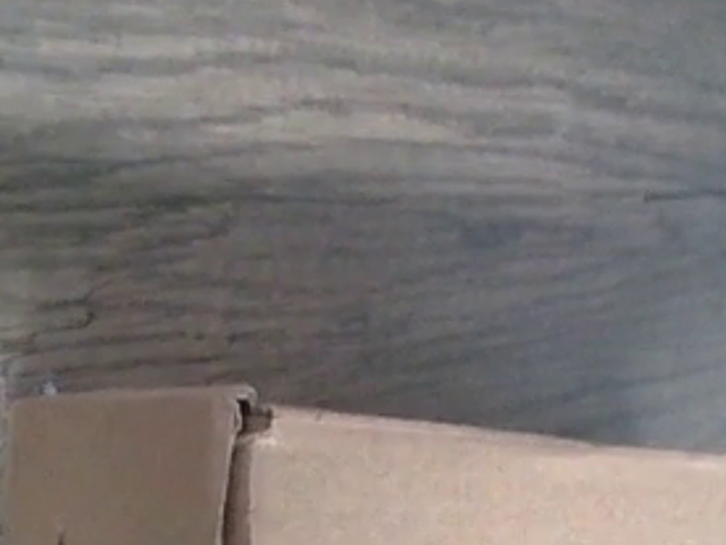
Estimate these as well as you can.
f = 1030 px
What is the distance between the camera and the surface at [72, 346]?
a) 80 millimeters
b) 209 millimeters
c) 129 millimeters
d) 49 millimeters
b
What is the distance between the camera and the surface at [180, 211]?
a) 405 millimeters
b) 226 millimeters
b
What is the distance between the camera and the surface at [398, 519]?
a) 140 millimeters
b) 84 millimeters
a
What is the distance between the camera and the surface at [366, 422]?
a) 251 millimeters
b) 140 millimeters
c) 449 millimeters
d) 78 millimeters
b
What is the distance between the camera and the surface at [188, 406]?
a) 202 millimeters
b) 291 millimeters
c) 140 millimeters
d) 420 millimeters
c
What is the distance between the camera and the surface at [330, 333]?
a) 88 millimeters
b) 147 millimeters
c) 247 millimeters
c
